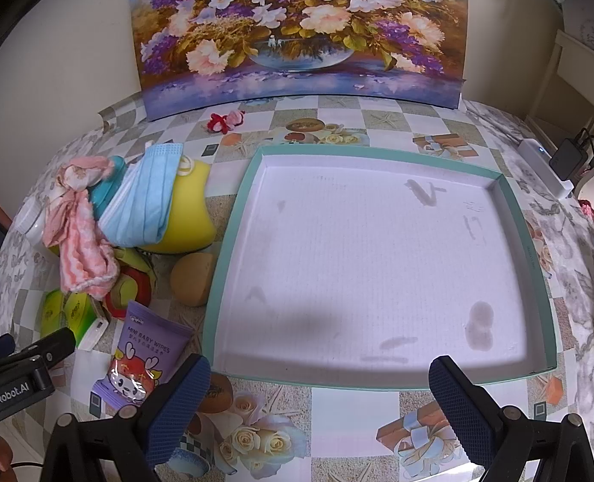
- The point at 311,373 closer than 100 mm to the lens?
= no
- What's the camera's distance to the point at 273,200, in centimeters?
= 27.0
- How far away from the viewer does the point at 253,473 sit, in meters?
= 0.136
